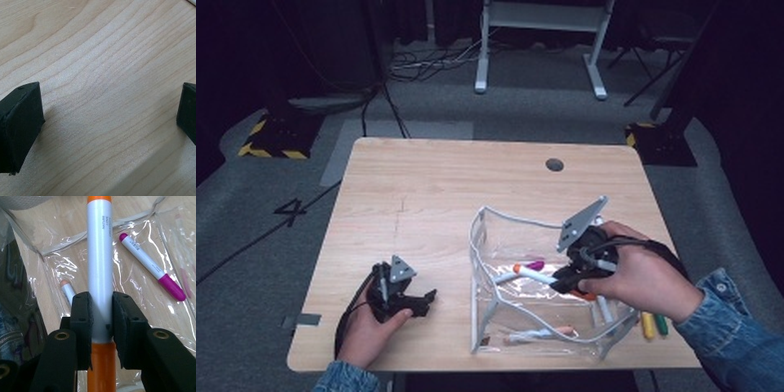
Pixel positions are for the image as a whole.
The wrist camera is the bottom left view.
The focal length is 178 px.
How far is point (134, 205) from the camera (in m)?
0.291
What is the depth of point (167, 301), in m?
0.269
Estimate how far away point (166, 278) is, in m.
0.259
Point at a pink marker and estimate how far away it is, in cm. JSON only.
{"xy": [151, 266], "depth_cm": 26.3}
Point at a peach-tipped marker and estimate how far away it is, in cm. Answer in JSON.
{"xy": [66, 291], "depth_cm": 27.4}
